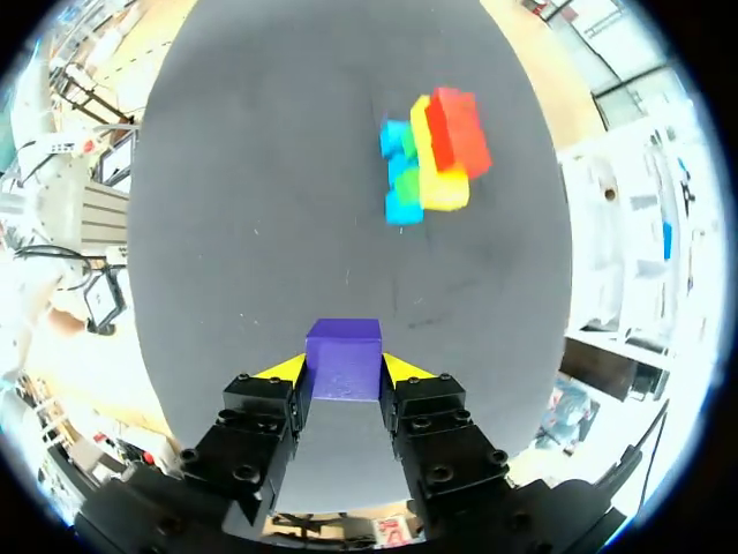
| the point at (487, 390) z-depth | 28.5cm. |
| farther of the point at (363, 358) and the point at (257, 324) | The point at (257, 324). |
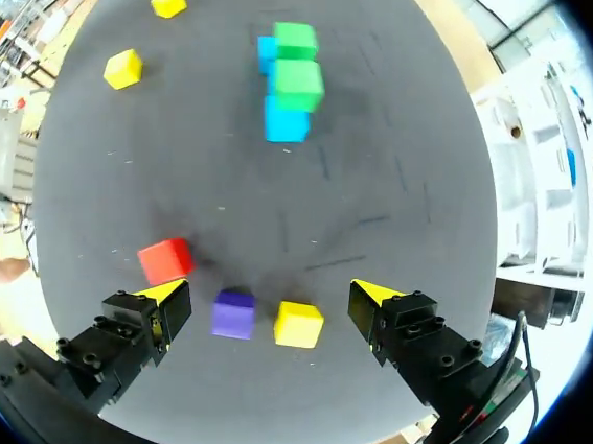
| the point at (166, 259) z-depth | 14.2cm. |
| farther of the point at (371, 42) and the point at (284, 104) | The point at (371, 42). |
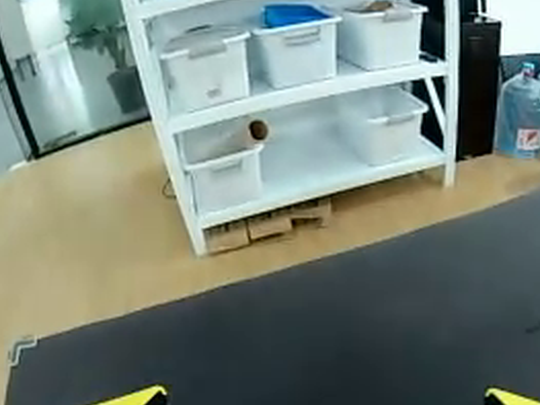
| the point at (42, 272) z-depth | 175.4cm. |
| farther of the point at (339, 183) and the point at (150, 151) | The point at (150, 151). |
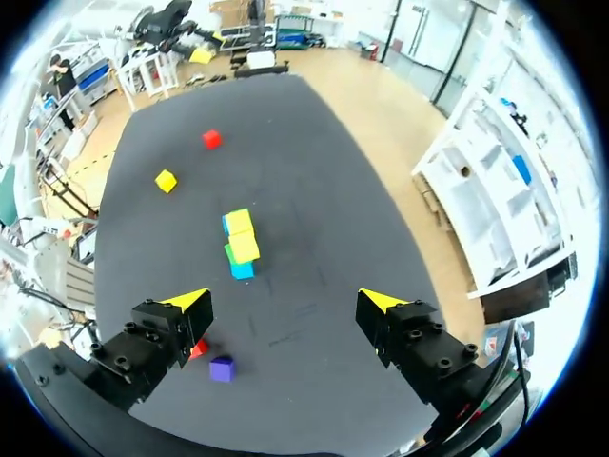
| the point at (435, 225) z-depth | 123.5cm. |
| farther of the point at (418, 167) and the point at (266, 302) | The point at (418, 167). |
